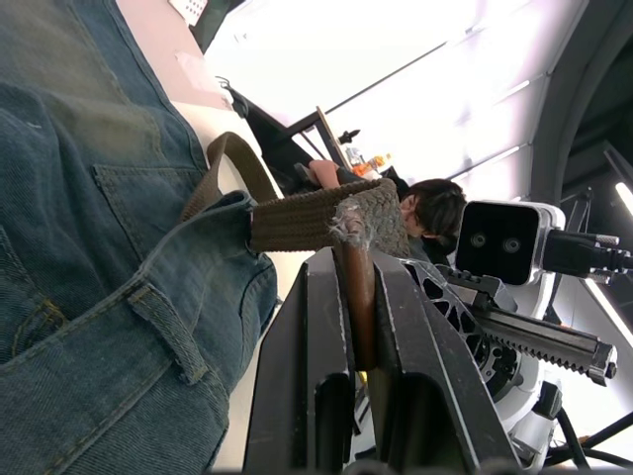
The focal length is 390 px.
Of point (492, 216) and the braided belt at (354, 288), which has the smaller depth?
Answer: braided belt at (354, 288)
Going by depth from the camera, is point (343, 266) the nearer one relative to point (136, 219)? (Y/N)
Answer: Y
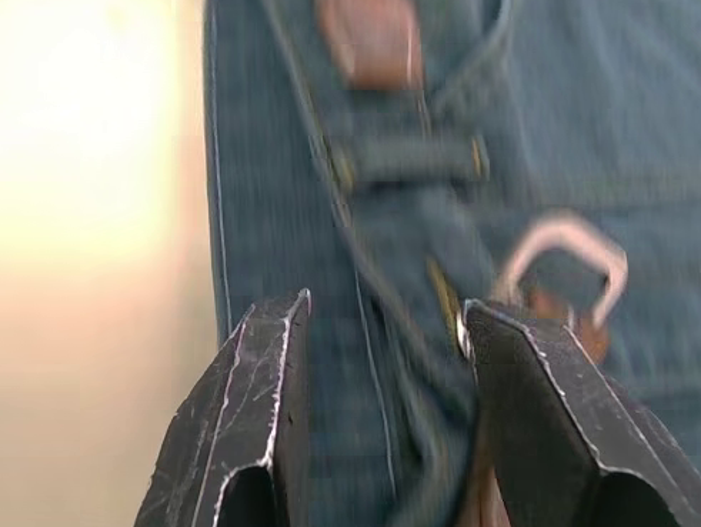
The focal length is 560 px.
Of point (224, 419) and point (283, 26), which has the smaller depth?
Answer: point (224, 419)
Going by depth from the camera, is point (697, 302) the nearer one relative to point (434, 330)? (Y/N)
Answer: N
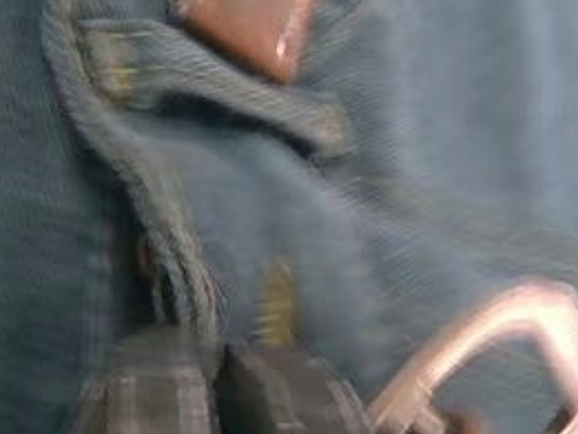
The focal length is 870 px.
Of point (195, 69) and point (25, 370), which has the smaller depth?
Answer: point (25, 370)
Going by depth from the camera, is point (548, 229) the nearer one relative to point (233, 78)? (Y/N)
Answer: N
